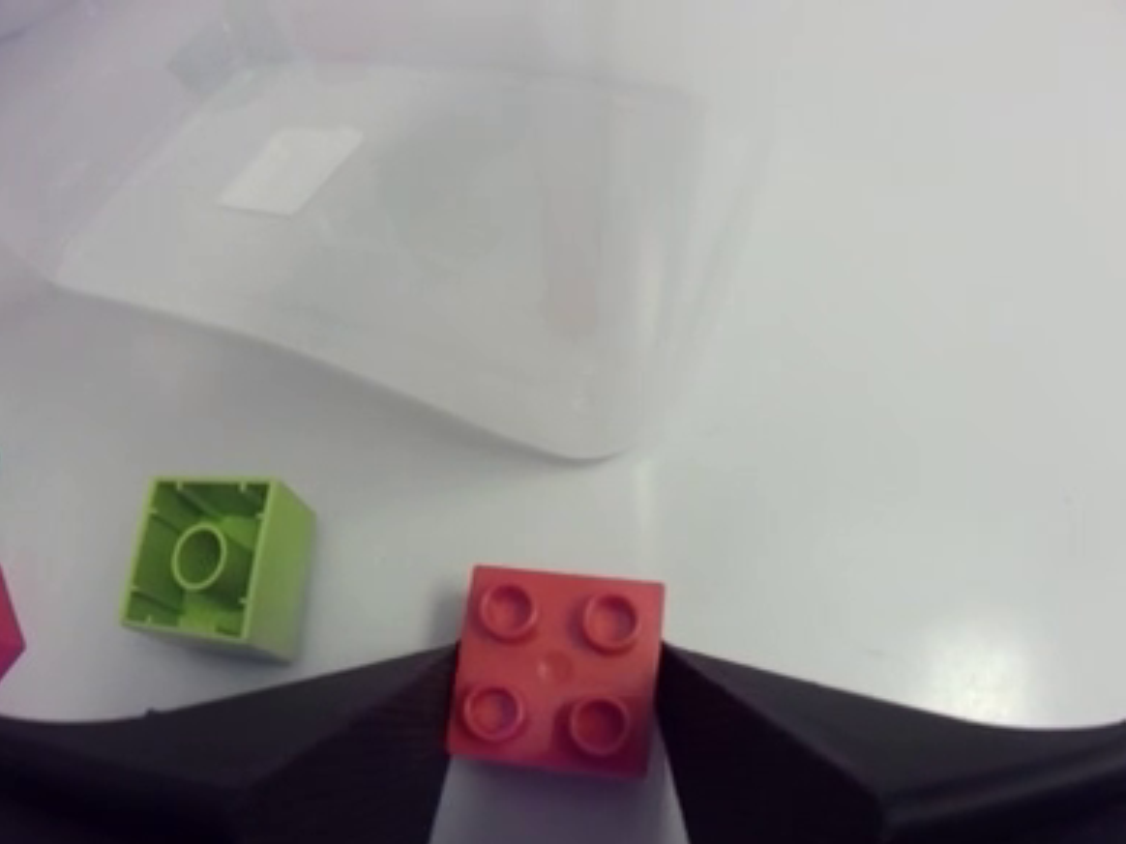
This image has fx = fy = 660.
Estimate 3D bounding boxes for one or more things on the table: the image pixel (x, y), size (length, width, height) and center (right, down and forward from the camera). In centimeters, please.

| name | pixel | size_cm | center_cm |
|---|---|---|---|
| green toy brick | [219, 564] | [3.7, 3.2, 2.3] | [-6.8, 2.8, 11.7] |

